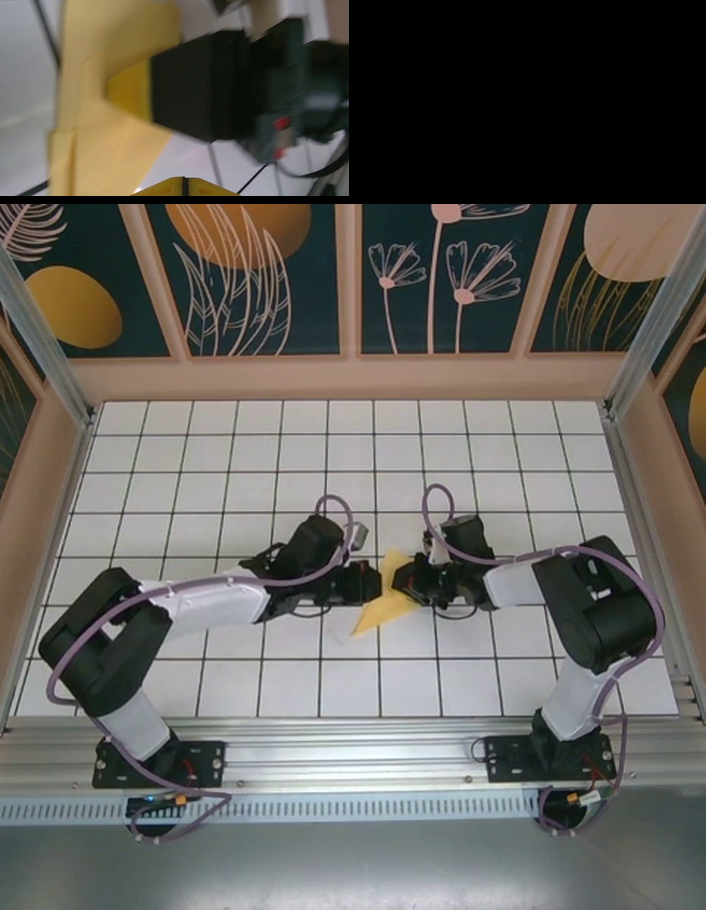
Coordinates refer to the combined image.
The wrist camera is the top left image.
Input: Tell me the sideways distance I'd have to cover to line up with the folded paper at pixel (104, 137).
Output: I need to move sideways to line up with the folded paper at pixel (104, 137), and the move is 5.1cm to the left.
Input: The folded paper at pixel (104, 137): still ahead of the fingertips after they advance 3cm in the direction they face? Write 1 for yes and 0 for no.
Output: 1
